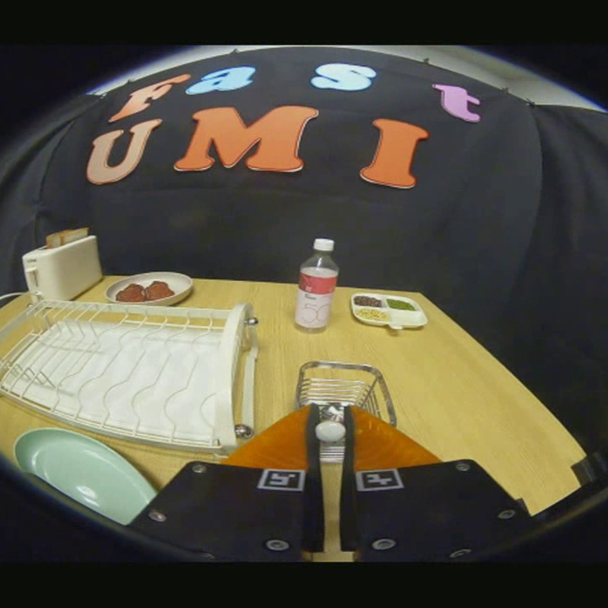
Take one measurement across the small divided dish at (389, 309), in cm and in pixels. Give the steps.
Actual size: about 16.0 cm
Edges: (350, 307), (425, 316)
Size in pixels = sqrt((425 - 350)^2 + (316 - 307)^2) = 76 px
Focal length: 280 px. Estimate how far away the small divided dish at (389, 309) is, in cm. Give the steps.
Distance from the camera = focal length * actual size / size in pixels = 280 * 16.0 / 76 = 58.9 cm
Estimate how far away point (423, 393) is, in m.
0.345
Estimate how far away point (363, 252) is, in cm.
74.5
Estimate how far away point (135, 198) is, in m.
0.616
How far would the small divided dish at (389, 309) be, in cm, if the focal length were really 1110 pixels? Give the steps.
Distance from the camera = focal length * actual size / size in pixels = 1110 * 16.0 / 76 = 233.7 cm
